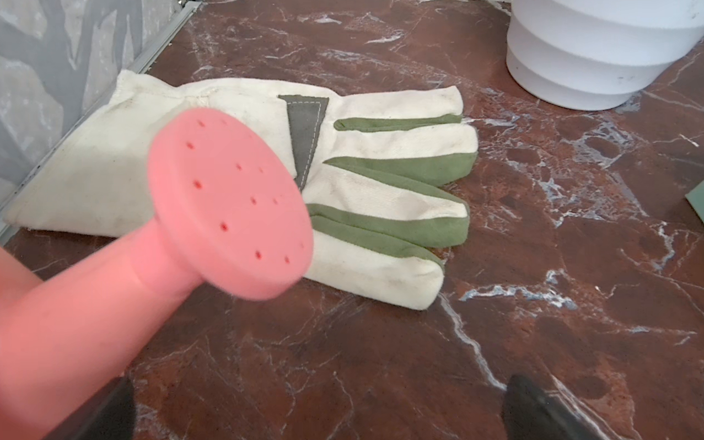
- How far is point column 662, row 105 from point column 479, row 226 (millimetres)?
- 182 millimetres
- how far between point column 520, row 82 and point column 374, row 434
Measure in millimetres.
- 247 millimetres
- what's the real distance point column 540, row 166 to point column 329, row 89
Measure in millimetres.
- 153 millimetres
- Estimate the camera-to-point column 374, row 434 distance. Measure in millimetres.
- 161 millimetres
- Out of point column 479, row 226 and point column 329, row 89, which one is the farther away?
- point column 329, row 89
